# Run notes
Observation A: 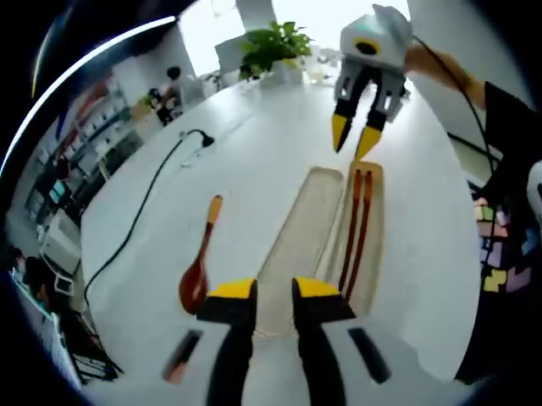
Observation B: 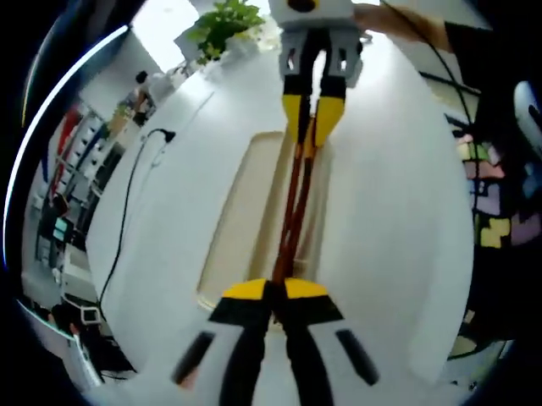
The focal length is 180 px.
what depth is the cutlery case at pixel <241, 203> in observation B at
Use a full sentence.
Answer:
The z-distance from the camera to the cutlery case at pixel <241, 203> in observation B is 20.8 centimeters.
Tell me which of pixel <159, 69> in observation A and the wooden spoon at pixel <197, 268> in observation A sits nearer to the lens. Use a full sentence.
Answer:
Between pixel <159, 69> in observation A and the wooden spoon at pixel <197, 268> in observation A, the one more in the foreground is the wooden spoon at pixel <197, 268> in observation A.
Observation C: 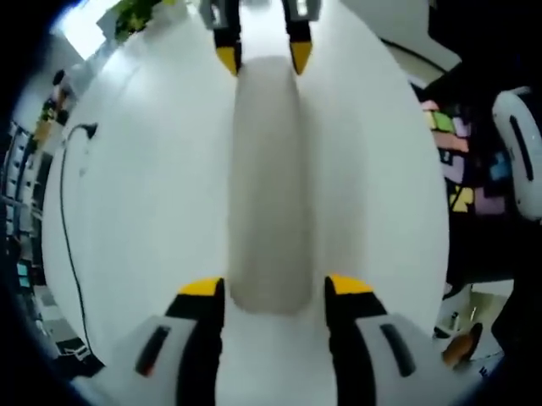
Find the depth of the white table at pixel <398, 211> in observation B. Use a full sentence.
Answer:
The white table at pixel <398, 211> in observation B lies at roughly 14.0 centimeters from the camera.
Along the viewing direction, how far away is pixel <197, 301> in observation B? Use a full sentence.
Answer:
Pixel <197, 301> in observation B has a depth from the camera of 16.6 centimeters.
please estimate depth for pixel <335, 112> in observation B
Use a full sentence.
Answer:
Judging by eye, pixel <335, 112> in observation B is 13.1 centimeters from the camera.
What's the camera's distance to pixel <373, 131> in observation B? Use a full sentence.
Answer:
Pixel <373, 131> in observation B has a depth from the camera of 19.1 centimeters.
